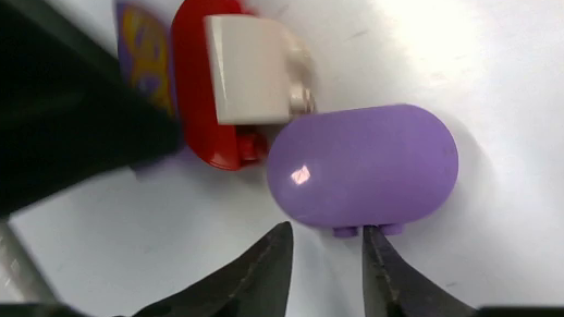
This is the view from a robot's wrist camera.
how wide would u say the purple lego at pixel <369, 167> is
Answer:
3.7 centimetres
how long the purple lego at pixel <369, 167> in real life
Answer:
6.1 centimetres
From where this photo was taken, how far away is the purple lego at pixel <369, 167>?
Answer:
13.1 centimetres
